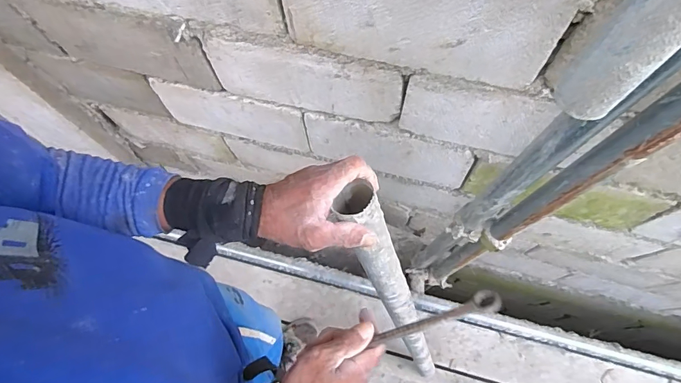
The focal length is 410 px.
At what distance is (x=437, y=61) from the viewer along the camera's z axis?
2.093 feet

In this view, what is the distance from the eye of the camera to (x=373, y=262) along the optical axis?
0.487 metres

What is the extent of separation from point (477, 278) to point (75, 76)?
1.621 meters

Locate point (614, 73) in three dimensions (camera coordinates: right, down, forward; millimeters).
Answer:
(197, -85, 291)

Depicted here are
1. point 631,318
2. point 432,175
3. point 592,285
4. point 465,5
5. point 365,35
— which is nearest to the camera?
point 465,5

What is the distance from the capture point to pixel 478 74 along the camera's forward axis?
639 mm

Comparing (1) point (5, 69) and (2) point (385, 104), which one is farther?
(1) point (5, 69)

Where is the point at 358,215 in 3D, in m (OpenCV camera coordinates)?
(0.017, 0.023, 0.391)

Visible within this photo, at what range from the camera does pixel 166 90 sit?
0.973 meters

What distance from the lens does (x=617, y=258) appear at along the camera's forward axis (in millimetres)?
1152

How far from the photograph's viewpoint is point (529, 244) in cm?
126.8

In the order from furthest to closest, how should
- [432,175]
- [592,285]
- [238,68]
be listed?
[592,285], [432,175], [238,68]

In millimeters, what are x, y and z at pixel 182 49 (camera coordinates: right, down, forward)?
(-309, -278, 795)

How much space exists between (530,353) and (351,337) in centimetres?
109.2

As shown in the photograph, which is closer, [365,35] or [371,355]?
[371,355]

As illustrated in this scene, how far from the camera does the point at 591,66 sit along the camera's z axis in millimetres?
303

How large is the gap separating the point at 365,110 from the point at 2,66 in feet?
2.984

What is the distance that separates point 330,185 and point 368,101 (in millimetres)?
451

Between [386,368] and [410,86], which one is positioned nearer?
[410,86]

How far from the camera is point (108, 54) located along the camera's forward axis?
89.3cm

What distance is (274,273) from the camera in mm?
1379

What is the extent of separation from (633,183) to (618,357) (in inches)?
30.04

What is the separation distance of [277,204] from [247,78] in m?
0.525
